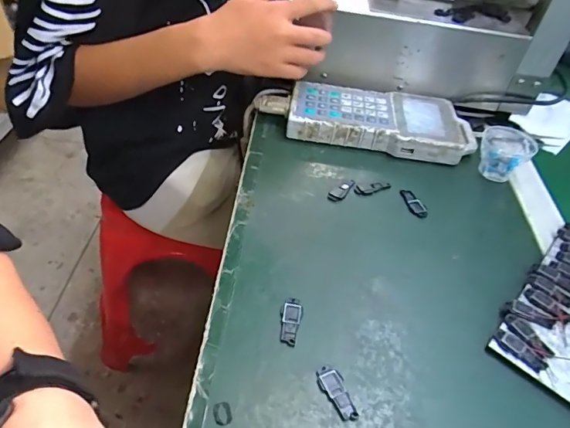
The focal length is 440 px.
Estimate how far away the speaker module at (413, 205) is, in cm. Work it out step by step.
Endpoints: (400, 190), (425, 217)
True span ≈ 3.9 cm
Span in the image = √((425 − 400)² + (217 − 190)²) = 37 px
Depth = focal length × true span ÷ span in the image = 440 × 3.9 ÷ 37 = 46.4 cm
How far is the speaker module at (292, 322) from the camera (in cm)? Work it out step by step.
Endpoints: (295, 298), (284, 343)
True span ≈ 3.6 cm
Span in the image = √((295 − 284)² + (343 − 298)²) = 46 px
Depth = focal length × true span ÷ span in the image = 440 × 3.6 ÷ 46 = 34.4 cm
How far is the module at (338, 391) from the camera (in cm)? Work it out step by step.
Endpoints: (323, 366), (350, 420)
True span ≈ 4.2 cm
Span in the image = √((350 − 323)² + (420 − 366)²) = 60 px
Depth = focal length × true span ÷ span in the image = 440 × 4.2 ÷ 60 = 30.8 cm
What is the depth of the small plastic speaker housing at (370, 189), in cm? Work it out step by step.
Endpoints: (354, 191), (391, 186)
True span ≈ 4.0 cm
Span in the image = √((391 − 354)² + (191 − 186)²) = 37 px
Depth = focal length × true span ÷ span in the image = 440 × 4.0 ÷ 37 = 47.6 cm
